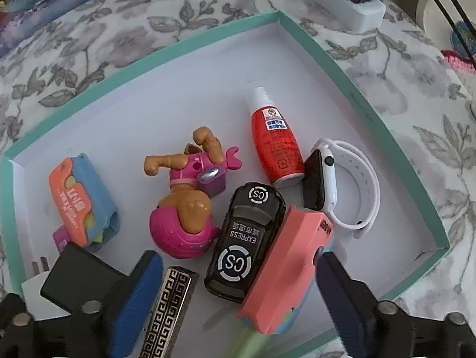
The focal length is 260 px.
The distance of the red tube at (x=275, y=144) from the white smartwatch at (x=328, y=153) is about 34 mm.
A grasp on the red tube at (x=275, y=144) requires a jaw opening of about 26 mm.
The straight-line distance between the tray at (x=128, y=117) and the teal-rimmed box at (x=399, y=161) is 210 mm.
